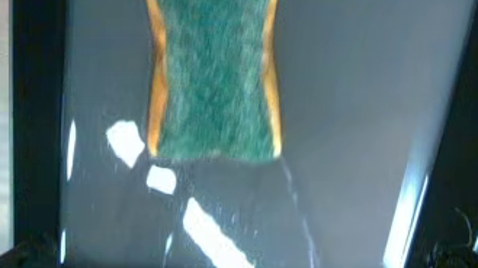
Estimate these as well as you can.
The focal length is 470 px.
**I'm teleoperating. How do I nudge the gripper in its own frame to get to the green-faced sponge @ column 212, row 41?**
Left: 1.2 centimetres, up: 1.3 centimetres and forward: 9.4 centimetres.

